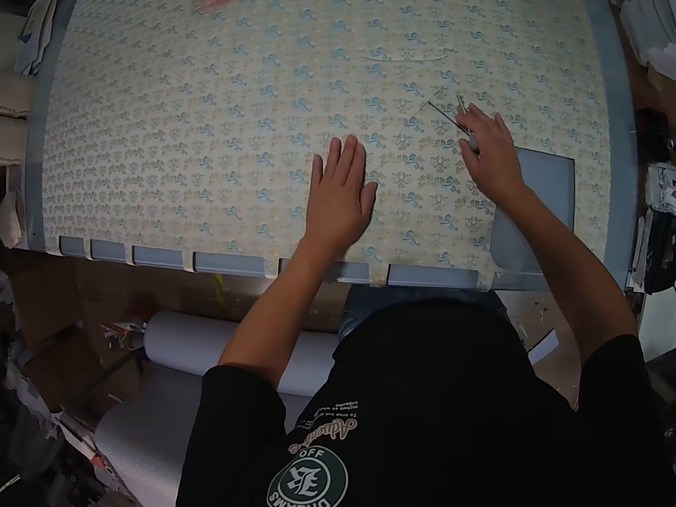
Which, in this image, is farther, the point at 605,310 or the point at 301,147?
the point at 301,147

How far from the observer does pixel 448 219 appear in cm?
47.9

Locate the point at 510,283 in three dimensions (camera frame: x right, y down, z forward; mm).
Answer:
(314, 56, 496)

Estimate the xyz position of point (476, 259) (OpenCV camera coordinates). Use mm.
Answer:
(235, 10, 482)

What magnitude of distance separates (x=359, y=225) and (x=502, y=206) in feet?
0.75

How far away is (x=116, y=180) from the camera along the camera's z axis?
557mm

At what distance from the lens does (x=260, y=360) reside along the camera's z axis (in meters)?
0.35

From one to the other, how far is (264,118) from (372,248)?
29.1cm

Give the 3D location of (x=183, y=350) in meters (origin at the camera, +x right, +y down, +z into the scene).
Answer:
(-0.857, 0.540, 1.491)

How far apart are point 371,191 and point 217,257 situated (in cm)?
31.7

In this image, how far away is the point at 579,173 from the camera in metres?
0.42

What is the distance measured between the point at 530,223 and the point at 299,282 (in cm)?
34.1

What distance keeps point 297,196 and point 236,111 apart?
198 millimetres

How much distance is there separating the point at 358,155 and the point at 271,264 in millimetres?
240

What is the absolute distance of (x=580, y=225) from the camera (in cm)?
43.3

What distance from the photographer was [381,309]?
1.876ft

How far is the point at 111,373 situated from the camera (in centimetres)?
169.5

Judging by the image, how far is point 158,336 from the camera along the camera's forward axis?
1.43m

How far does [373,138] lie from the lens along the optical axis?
469 millimetres
